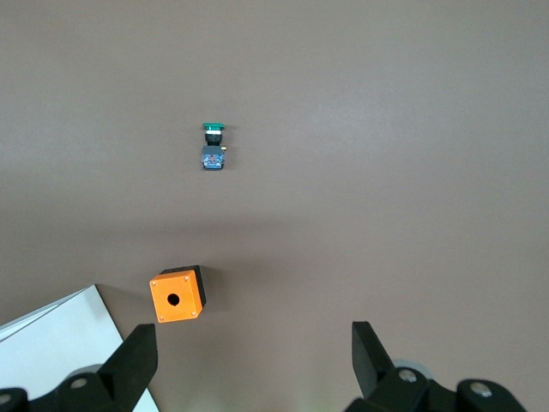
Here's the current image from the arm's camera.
**Question:** Turned upside down by a half turn, would the image show the orange cube at pixel [177, 294] in its right half?
**Answer:** yes

**Question:** Turn the image a quarter turn anticlockwise: which of the orange cube at pixel [177, 294] or the button at pixel [213, 148] is then nearer the right-hand edge?
**Answer:** the orange cube

